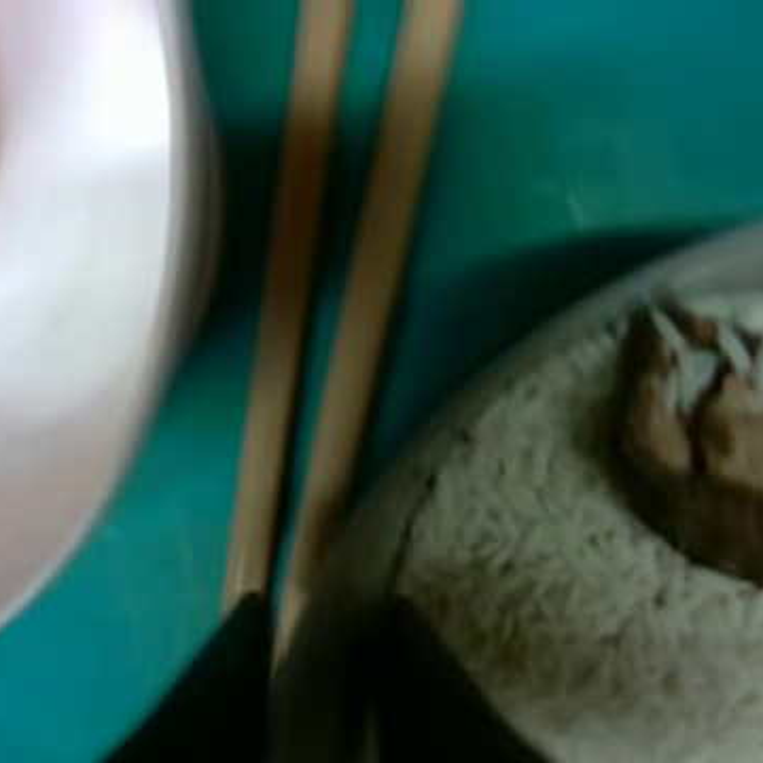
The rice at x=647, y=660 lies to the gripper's right.
